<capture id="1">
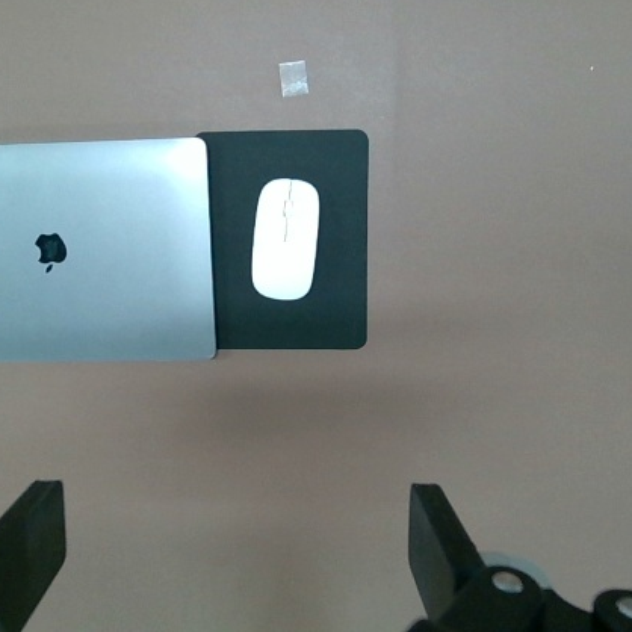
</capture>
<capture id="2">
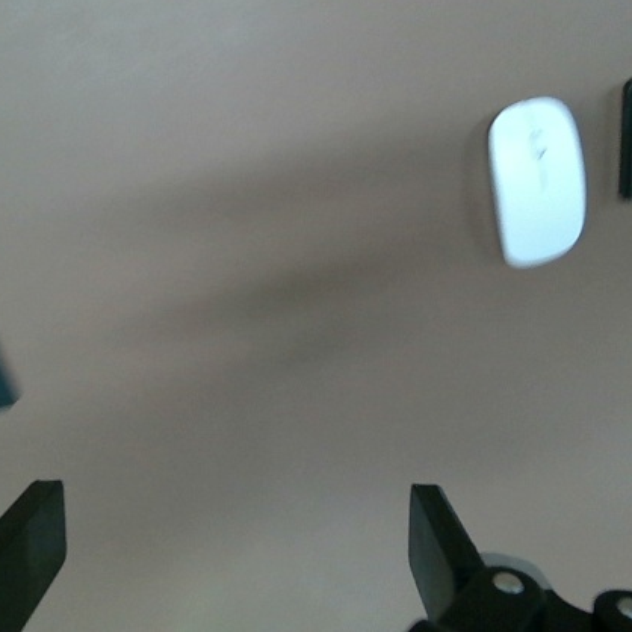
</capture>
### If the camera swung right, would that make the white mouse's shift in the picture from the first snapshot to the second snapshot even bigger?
No

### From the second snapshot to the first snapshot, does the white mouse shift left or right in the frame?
Left

